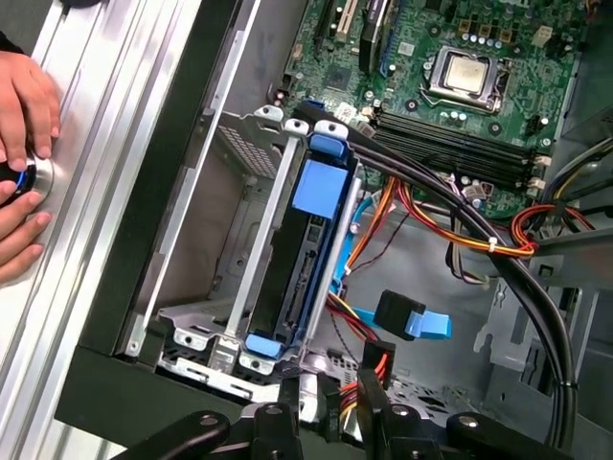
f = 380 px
Which is farther away in this picture, the disk at pixel (308, 250) or the loose black-and-blue connector at pixel (407, 316)?
[A] the loose black-and-blue connector
[B] the disk
-> B
Please determine how far apart the drive cage at pixel (234, 216) and the disk at pixel (308, 250) are.
[A] 6.9 in
[B] 13.4 in
-> A
How far apart, point to point, are the spot at (566, 114) and the loose black-and-blue connector at pixel (407, 316)?
[A] 6.1 in
[B] 12.5 in
-> B
Depth ordering question: the spot at (258, 119) in front of the spot at (587, 75) relative to the camera?
[A] No
[B] Yes
-> B
Quick one: the spot at (254, 377) nearer the lens than the drive cage at pixel (234, 216)?
[A] No
[B] Yes
-> B
Check: the spot at (566, 114) nearer than 17 in to camera?
[A] Yes
[B] No
-> A
